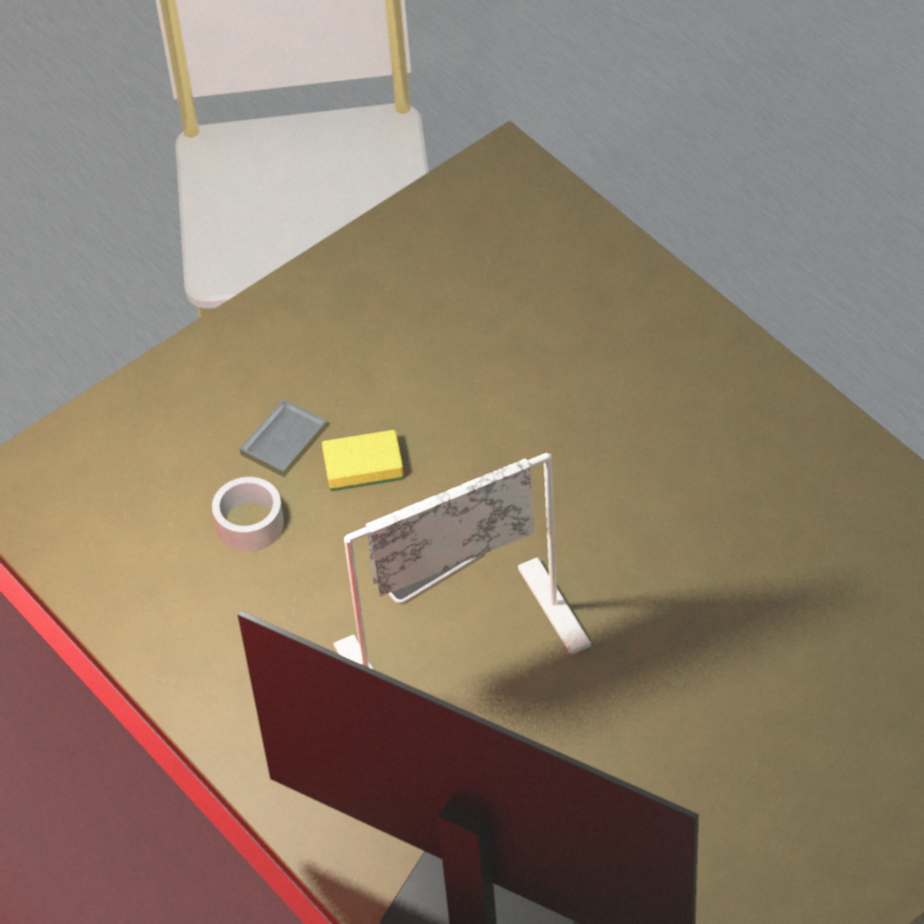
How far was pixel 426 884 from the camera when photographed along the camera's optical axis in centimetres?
363.1

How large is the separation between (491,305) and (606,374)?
21.8 cm

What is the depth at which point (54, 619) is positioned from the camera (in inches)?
155.38

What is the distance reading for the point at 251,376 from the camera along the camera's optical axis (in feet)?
13.686

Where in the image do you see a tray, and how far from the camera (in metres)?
[283, 438], 4.094 metres

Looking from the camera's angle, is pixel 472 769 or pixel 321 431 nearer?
pixel 472 769

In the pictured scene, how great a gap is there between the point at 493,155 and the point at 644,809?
5.012 ft

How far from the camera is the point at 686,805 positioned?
3.695 m

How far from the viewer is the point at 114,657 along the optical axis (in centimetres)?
388.1

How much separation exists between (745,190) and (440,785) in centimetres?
243.8

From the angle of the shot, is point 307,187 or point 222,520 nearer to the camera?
point 222,520

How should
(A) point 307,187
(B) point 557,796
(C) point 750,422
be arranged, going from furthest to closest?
(A) point 307,187 > (C) point 750,422 > (B) point 557,796

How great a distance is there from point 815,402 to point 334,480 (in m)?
0.698

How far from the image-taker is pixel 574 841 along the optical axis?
3307 millimetres

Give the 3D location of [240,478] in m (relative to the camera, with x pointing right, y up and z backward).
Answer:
(-0.310, -0.023, -3.997)

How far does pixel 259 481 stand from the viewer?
399.1 centimetres

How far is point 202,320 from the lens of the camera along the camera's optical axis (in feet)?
13.919

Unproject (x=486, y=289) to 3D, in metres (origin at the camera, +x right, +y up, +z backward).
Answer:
(0.036, 0.257, -4.251)
